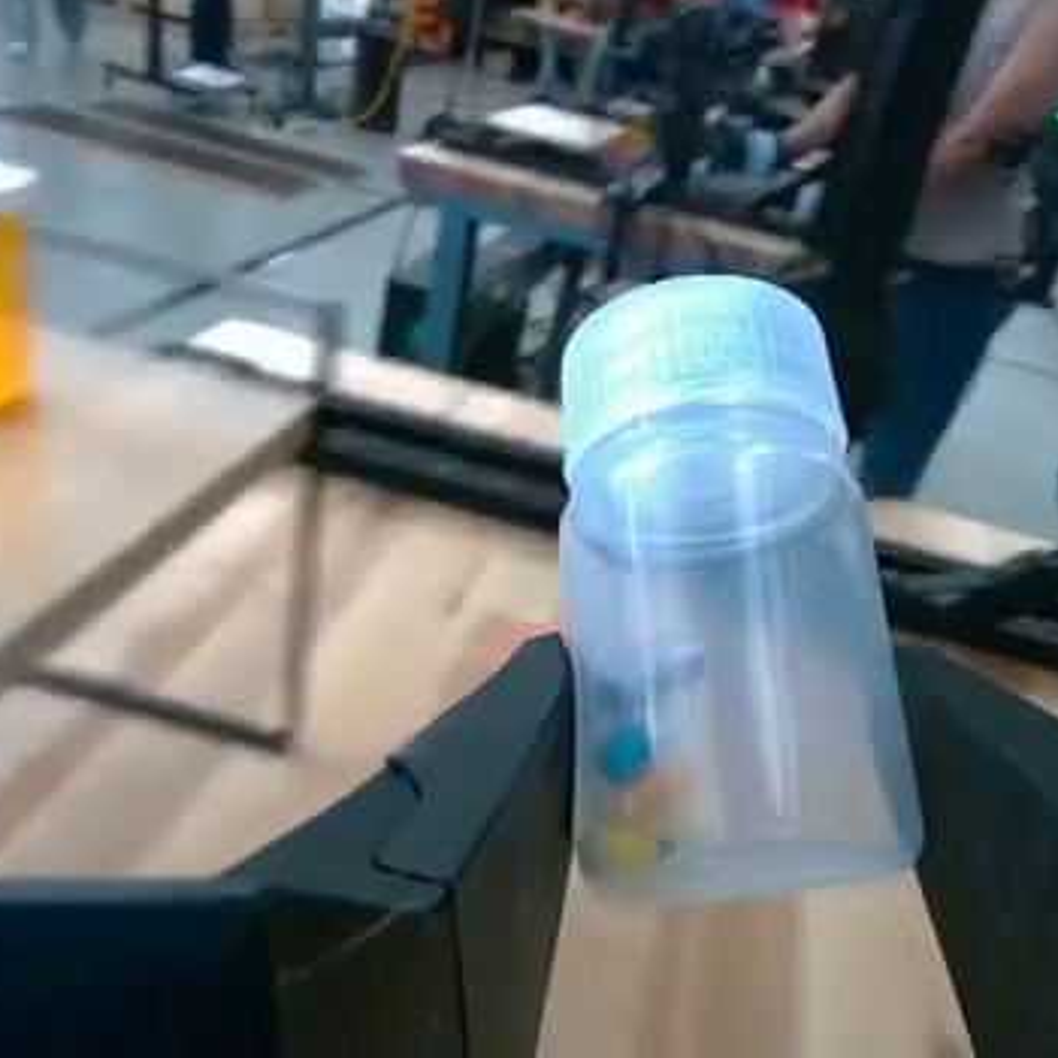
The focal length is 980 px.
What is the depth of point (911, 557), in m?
0.589
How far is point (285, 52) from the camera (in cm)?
508.3
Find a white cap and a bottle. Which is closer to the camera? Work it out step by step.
White cap: pixel (705, 337), depth ≈ 11.5 cm
Bottle: pixel (748, 787), depth ≈ 9.3 cm
Compare the depths: 9.3 < 11.5
Closer to the camera: bottle
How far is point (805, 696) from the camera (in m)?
0.097
